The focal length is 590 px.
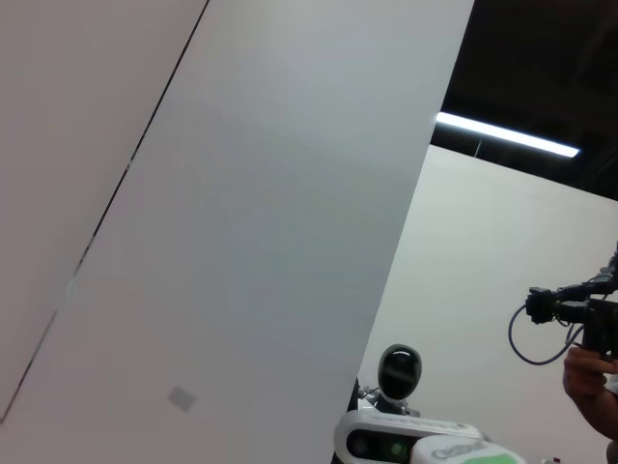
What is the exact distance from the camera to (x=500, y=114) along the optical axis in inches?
172.80

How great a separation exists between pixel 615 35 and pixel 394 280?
181.7 centimetres

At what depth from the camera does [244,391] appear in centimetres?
74.5

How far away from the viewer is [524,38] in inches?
140.00

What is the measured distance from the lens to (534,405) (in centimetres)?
309.1

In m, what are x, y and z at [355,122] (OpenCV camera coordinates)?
(0.079, -0.167, 0.874)

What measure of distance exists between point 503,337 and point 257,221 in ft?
8.93

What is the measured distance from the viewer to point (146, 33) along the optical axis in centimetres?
78.3

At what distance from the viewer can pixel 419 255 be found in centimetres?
336.7

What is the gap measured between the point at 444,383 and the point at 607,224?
1396mm

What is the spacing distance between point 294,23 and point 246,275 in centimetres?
41.4

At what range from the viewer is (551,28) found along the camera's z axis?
134.07 inches

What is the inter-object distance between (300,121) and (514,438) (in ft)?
8.85

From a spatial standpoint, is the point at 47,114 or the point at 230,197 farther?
the point at 230,197

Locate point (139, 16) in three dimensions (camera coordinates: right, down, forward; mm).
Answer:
(-208, -278, 758)

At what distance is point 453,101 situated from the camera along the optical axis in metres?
4.47

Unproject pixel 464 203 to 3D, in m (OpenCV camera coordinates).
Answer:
(0.966, -0.186, 3.505)

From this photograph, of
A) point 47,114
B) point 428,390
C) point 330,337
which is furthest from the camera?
point 428,390

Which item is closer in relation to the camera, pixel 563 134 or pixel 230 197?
pixel 230 197

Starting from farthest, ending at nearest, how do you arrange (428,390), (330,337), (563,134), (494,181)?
(563,134) > (494,181) > (428,390) > (330,337)

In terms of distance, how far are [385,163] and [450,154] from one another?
2.92 metres

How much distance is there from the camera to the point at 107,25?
697 millimetres

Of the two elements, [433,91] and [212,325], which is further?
[433,91]
